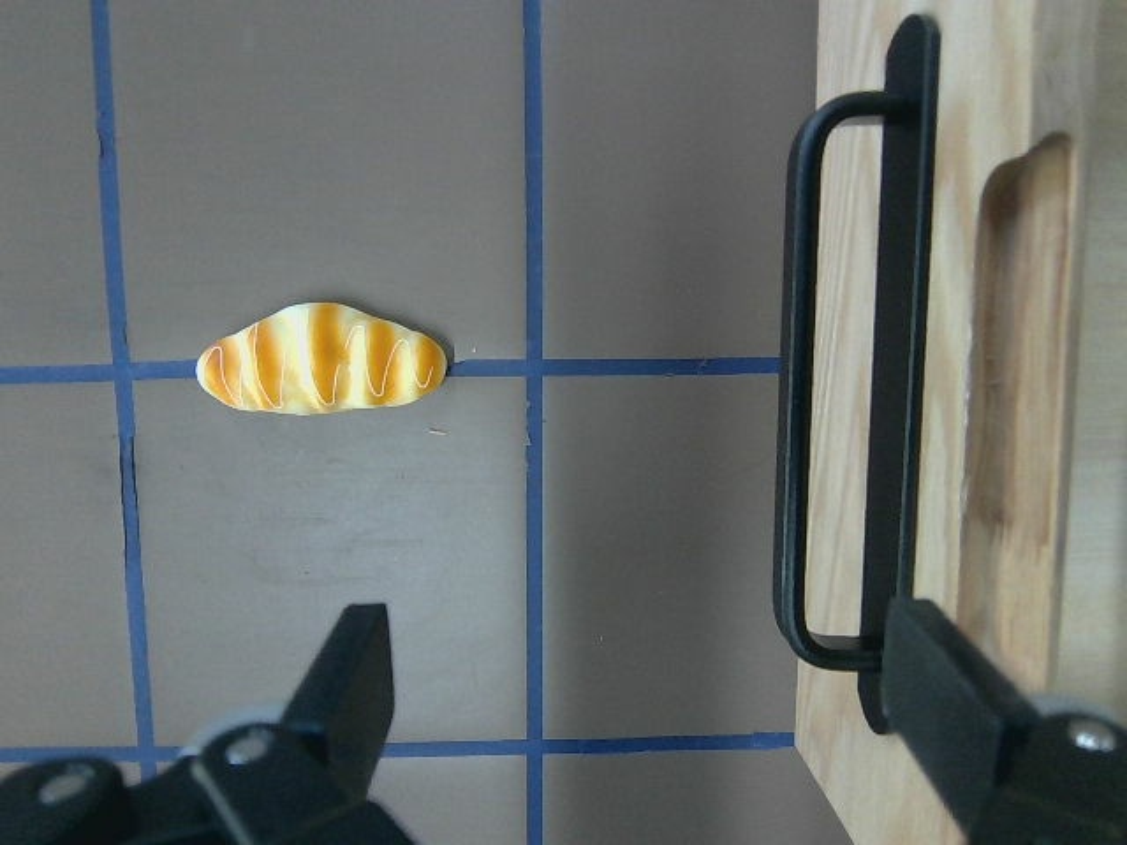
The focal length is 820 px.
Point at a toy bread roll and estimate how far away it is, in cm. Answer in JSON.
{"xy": [319, 363], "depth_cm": 47.5}
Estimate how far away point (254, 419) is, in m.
0.490
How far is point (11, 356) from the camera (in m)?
0.483
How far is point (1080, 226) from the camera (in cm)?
18.8
